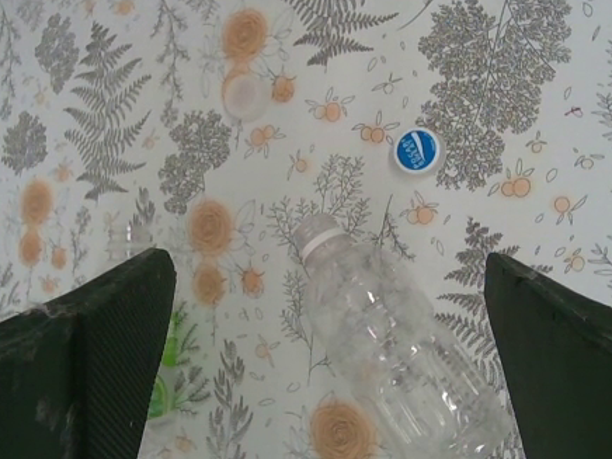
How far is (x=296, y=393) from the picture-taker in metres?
0.381

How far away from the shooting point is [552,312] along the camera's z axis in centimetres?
10.3

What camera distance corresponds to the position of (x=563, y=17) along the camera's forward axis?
0.307m

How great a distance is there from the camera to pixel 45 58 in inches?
19.89

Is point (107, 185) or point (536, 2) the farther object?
point (107, 185)

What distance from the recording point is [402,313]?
34.8 cm

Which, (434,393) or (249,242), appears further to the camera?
(249,242)

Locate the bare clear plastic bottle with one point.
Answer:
(390,368)

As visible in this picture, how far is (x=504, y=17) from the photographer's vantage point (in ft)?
1.058

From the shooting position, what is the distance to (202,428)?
0.415 meters

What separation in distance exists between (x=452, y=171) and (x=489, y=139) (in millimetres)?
29

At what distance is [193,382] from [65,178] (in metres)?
0.215

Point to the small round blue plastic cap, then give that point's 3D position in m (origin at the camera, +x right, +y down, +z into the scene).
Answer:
[416, 150], at (0.067, -0.048, 0.331)

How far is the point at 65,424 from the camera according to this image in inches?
3.68

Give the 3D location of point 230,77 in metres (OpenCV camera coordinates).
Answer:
(-0.057, -0.115, 0.411)

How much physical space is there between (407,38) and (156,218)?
0.236 m

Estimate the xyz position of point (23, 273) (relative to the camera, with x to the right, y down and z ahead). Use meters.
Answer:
(-0.257, 0.039, 0.509)

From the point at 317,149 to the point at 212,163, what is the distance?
3.48 inches

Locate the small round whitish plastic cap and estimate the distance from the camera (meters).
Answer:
(243,97), 0.406 meters

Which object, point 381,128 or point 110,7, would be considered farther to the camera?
point 110,7
